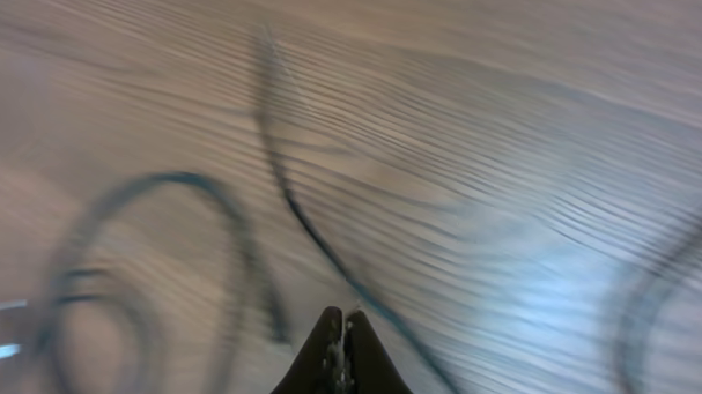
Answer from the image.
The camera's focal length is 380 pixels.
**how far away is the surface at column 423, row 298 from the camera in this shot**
232mm

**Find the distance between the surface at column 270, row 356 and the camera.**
243mm

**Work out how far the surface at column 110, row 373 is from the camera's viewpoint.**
261mm

